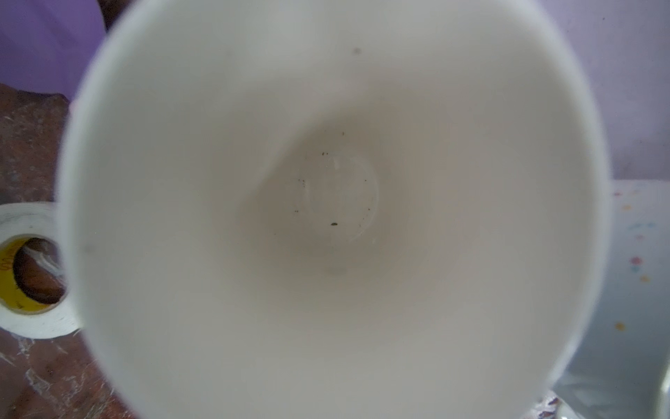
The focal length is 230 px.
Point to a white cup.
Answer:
[326, 217]

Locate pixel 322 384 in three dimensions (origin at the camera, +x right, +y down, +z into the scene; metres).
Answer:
(-0.002, 0.037, 0.053)

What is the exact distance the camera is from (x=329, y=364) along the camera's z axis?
0.058 meters

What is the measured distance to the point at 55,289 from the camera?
5.46 inches

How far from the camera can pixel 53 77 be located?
4.74 inches

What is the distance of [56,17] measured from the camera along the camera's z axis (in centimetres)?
11.6

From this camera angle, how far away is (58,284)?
138 mm

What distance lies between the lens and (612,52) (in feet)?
0.456

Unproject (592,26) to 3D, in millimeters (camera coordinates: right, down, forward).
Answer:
(150, -99, 137)

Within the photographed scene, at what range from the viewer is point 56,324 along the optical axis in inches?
5.14

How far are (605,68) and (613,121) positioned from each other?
3.0 centimetres

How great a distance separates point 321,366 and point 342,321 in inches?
0.63

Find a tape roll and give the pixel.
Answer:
(32, 271)

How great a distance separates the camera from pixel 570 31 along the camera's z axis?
0.448 ft
